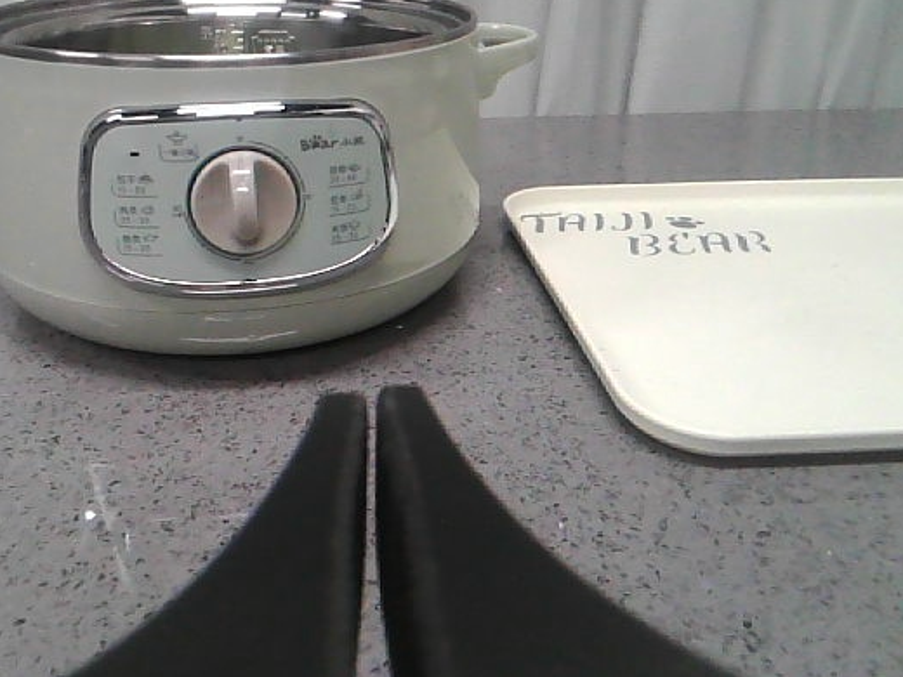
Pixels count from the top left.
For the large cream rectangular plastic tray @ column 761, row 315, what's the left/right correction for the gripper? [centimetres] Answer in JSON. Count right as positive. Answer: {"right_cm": 18.9}
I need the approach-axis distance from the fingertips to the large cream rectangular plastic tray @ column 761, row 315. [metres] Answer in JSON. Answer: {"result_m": 0.257}
